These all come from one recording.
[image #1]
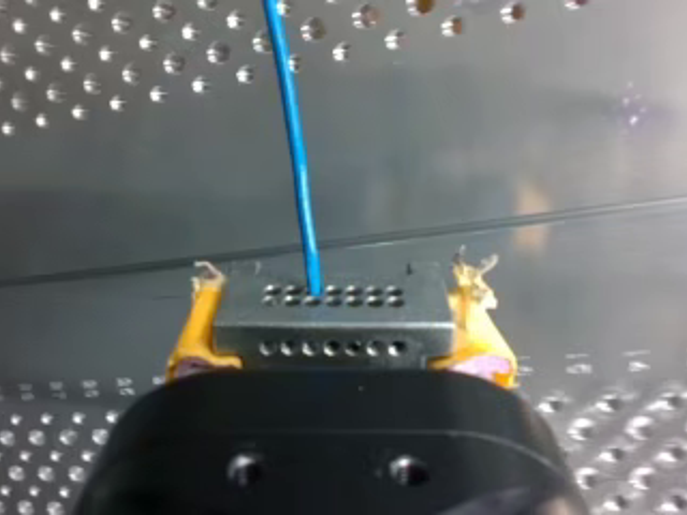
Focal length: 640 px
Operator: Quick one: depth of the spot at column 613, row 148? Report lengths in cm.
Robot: 21.8 cm
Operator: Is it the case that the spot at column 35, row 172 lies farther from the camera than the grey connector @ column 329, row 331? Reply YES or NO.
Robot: YES
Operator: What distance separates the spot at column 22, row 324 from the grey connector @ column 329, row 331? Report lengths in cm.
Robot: 25.4 cm
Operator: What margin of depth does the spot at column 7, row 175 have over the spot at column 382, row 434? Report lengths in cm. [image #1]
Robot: 22.0 cm
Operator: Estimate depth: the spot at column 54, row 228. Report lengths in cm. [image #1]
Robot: 29.4 cm
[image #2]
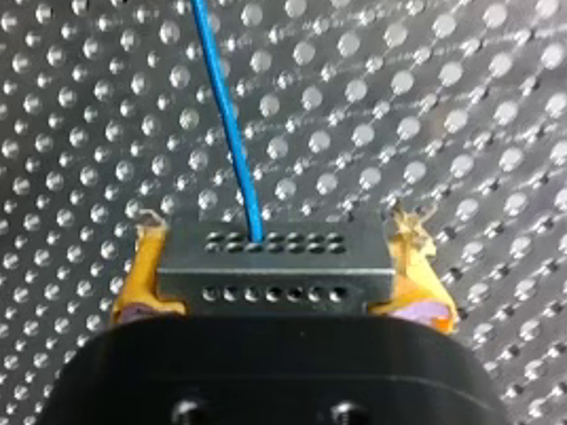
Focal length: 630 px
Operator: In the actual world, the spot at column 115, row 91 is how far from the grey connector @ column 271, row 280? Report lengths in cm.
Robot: 21.8 cm
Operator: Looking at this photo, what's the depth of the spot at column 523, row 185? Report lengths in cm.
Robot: 27.5 cm
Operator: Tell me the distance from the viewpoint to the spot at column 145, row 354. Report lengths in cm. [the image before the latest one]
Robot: 29.4 cm
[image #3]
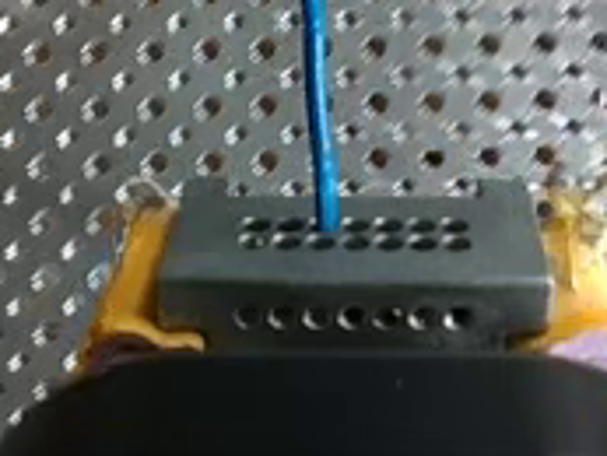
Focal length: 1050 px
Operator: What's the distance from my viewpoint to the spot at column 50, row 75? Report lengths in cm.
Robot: 37.8 cm
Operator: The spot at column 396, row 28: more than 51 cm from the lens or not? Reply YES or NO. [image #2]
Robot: NO
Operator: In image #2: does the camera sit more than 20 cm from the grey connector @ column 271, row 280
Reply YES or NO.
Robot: NO
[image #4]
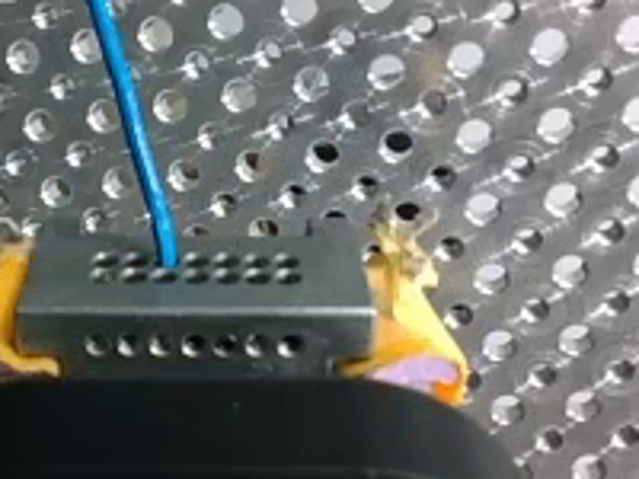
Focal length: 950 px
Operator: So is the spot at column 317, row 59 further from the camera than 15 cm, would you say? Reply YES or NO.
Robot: YES
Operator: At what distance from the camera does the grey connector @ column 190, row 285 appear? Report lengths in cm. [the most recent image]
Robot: 11.7 cm
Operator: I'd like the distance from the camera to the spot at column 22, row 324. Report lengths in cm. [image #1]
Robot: 31.2 cm
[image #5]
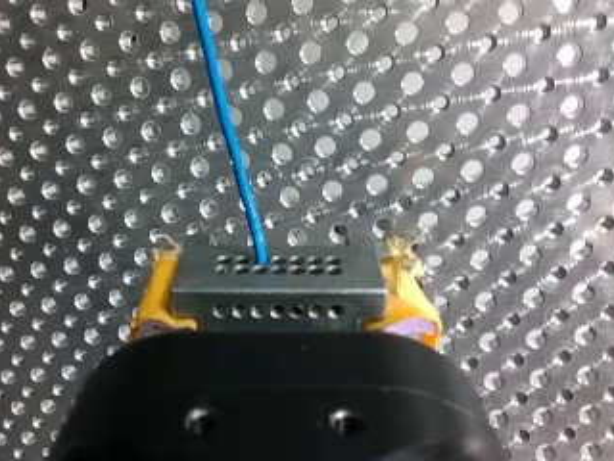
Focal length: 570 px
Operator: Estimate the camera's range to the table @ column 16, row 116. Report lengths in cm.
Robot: 27.0 cm
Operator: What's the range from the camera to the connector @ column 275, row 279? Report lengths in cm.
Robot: 11.7 cm
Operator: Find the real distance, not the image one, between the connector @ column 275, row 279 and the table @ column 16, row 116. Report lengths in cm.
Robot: 21.3 cm
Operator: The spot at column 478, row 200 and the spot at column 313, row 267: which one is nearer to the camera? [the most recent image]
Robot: the spot at column 313, row 267
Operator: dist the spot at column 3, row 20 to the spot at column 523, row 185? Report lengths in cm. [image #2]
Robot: 25.6 cm
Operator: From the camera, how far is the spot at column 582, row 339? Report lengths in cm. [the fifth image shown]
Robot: 26.1 cm
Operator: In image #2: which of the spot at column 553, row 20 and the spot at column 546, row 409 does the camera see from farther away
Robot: the spot at column 546, row 409
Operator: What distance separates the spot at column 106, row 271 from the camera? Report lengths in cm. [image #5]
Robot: 28.6 cm
